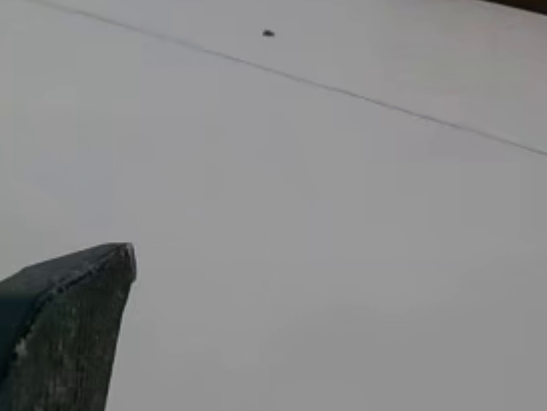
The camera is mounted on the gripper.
Camera-to-point (453, 109) range?
A. 16.2 cm
B. 32.3 cm
B

So how far away from us is point (409, 159) in this picture?
A. 119.9 cm
B. 28.6 cm
C. 58.5 cm
B

In this picture, how far from the camera is point (287, 129)?
A. 58.7 cm
B. 30.1 cm
B

Please report the distance between the lens and point (27, 285).
A. 13.7 cm
B. 8.3 cm
C. 22.3 cm
B

If I'm looking through this camera, how far away is point (455, 197)?
A. 16.9 cm
B. 26.6 cm
B

whats closer to the camera point (83, 297) or point (87, 41)
A. point (83, 297)
B. point (87, 41)
A

Please give distance of point (409, 159) from point (287, 129).
A. 4.8 cm
B. 7.3 cm
A

